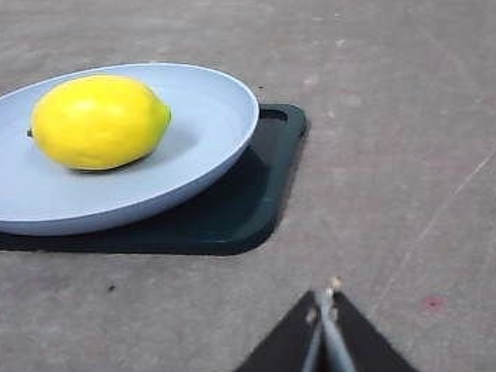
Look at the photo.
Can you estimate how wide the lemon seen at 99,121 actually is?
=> 7.8 cm
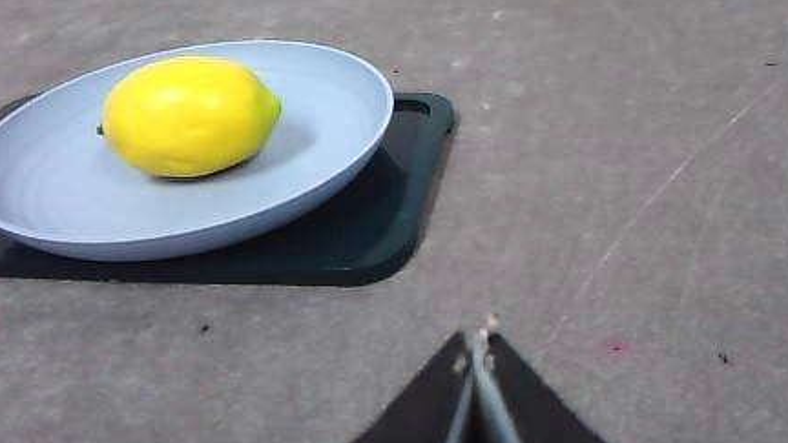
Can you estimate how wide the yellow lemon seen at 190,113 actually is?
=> 7.9 cm
